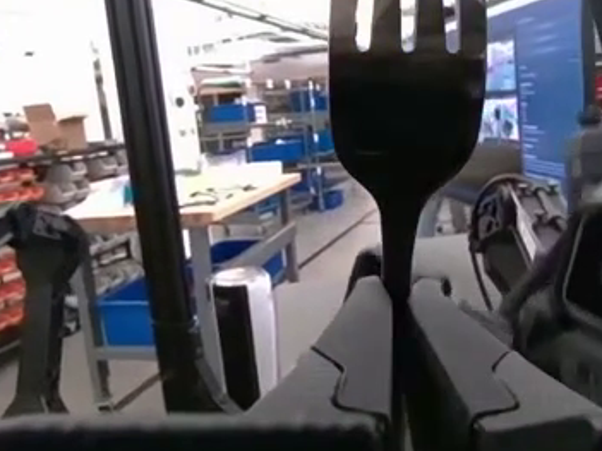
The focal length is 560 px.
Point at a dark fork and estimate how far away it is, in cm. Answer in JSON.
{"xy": [405, 93], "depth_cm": 9.2}
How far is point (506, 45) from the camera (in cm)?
104.8
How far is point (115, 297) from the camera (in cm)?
235.5
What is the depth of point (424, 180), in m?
0.10
